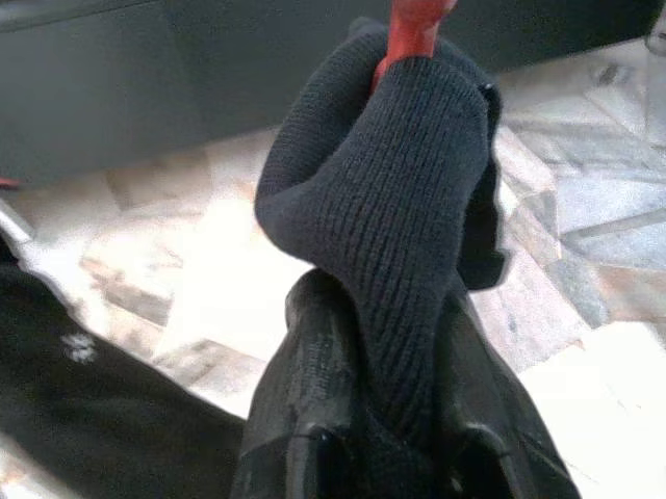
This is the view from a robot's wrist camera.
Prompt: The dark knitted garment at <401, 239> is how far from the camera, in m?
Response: 0.061 m

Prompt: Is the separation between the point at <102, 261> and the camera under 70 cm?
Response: nope

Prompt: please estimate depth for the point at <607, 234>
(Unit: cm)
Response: 100.1 cm

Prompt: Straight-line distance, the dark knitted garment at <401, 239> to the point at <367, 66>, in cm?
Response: 5.0 cm

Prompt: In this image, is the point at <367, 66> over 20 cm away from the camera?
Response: nope

